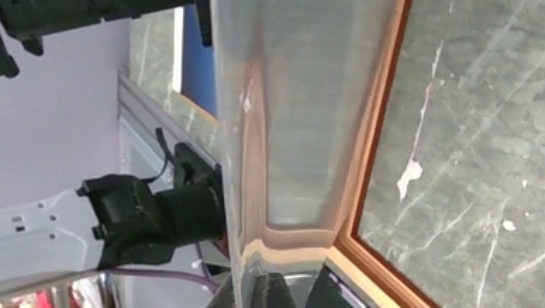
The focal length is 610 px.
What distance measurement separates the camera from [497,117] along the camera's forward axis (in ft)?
1.15

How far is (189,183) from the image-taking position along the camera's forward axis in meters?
0.65

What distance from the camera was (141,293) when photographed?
97.0 cm

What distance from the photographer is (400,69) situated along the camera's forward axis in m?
0.41

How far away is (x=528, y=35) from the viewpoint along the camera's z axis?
0.33 m

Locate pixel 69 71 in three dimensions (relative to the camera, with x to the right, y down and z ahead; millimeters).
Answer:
(-268, -109, 824)

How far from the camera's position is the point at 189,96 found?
68.0 cm

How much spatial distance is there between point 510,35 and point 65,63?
62.8 cm

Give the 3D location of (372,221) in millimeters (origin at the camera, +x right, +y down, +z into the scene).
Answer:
(76, 52, 460)

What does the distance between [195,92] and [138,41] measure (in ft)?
0.54

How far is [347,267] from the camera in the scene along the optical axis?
49.0 cm

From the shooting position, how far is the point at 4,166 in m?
0.83

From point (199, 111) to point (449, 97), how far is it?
0.36 metres

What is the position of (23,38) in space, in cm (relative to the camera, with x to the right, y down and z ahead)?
(-14.0, -6.4, 35.2)

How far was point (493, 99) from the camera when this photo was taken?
352 millimetres

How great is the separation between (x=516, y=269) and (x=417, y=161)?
9.6 cm

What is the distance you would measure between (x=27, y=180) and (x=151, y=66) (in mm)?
259
